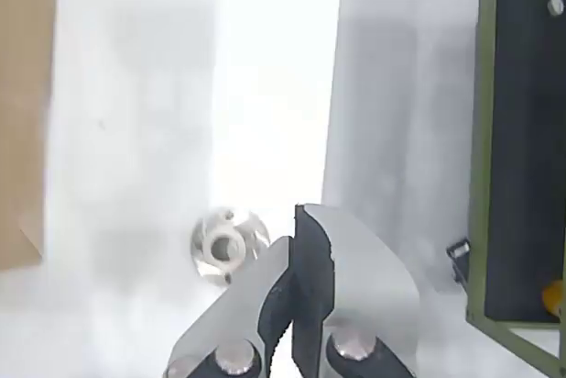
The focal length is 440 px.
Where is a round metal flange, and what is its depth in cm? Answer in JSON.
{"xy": [229, 238], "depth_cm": 30.2}
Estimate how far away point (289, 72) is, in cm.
30.1
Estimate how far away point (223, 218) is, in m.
0.302
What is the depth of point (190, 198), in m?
0.312
